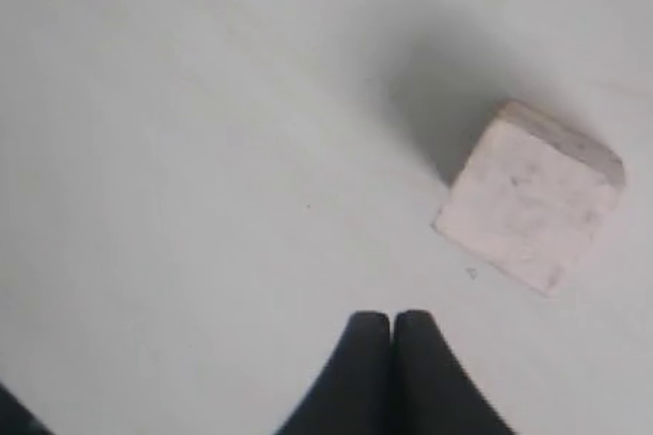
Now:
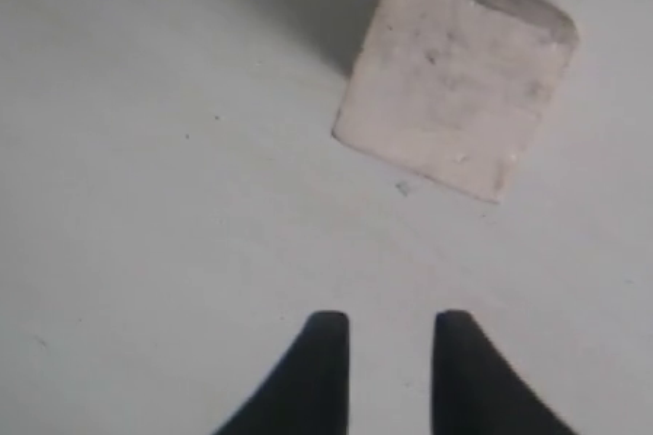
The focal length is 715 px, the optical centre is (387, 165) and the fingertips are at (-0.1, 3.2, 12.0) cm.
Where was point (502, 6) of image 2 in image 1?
[573, 153]
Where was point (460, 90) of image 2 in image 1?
[532, 209]
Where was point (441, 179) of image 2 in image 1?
[509, 271]
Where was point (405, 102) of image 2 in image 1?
[489, 211]
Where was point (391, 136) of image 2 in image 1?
[477, 234]
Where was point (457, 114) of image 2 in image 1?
[528, 225]
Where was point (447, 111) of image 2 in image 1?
[520, 222]
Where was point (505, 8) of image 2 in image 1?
[575, 154]
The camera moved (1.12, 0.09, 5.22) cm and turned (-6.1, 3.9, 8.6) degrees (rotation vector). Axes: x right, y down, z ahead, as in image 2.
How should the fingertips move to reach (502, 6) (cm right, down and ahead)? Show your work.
In image 1: (573, 153)
Lens distortion: small
With the camera's turn undone = (573, 153) rotated by (6.1, -3.9, -8.6) degrees = (514, 53)
Shift in y = 53 - 6 = 47 px
Pixels from centre = 53 - 165 = -112 px
Depth = (focal length * move down - pixels from centre * move ahead) / shift = (715 * 0.09 - (-112) * 5.22) / 47 = (64.35 - (-584.64)) / 47 = 648.99 / 47 = 13.8 cm
Right of the camera = (x - centre x) * depth / focal length = (502 - 387) * 13.8 / 715 = 2.2 cm
Down from the camera = (y - centre y) * depth / focal length = (6 - 165) * 13.8 / 715 = -3.1 cm
From the fingertips = (right, down, depth) - fingertips = (2.2, -3.1, 13.8) - (-0.1, 3.2, 12.0) = (2.3, -6.3, 1.8) cm
Would the fingertips close on that exact spot? no
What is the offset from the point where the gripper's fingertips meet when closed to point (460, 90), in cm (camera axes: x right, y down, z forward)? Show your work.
In image 1: (532, 209)
Lens distortion: small, but there's too little parallax to triangulate reliably
Estimated depth ~ 14.3 cm
Right of the camera = (x - centre x) * depth / focal length = (460 - 387) * 14.3 / 715 = 1.5 cm
Down from the camera = (y - centre y) * depth / focal length = (90 - 165) * 14.3 / 715 = -1.5 cm
From the fingertips = (right, down, depth) - fingertips = (1.5, -1.5, 14.3) - (-0.1, 3.2, 12.0) = (1.6, -4.7, 2.3) cm
Would the fingertips close on that exact spot? no
